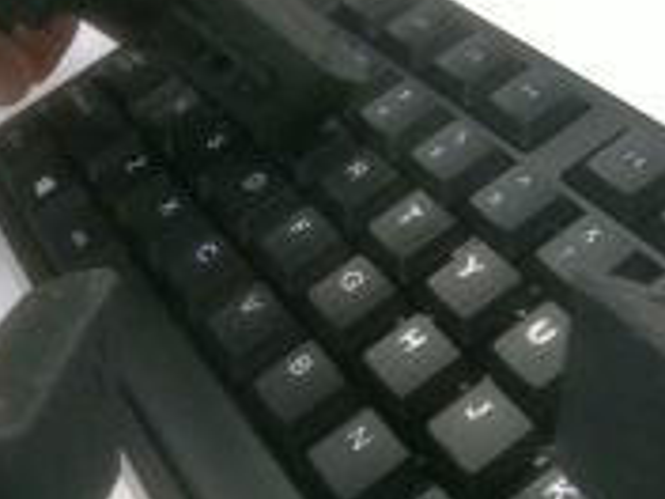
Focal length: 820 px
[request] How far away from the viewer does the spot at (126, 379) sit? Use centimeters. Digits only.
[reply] 16.7
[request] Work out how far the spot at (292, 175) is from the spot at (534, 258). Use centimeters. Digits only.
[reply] 6.0
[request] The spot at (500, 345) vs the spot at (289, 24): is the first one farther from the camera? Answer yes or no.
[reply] No
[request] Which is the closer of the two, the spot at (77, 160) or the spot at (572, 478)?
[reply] spot at (572, 478)
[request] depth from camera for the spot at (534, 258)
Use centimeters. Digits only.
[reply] 15.9
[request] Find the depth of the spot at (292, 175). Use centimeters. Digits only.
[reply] 19.1
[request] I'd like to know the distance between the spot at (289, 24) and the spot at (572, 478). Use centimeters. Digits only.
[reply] 11.7
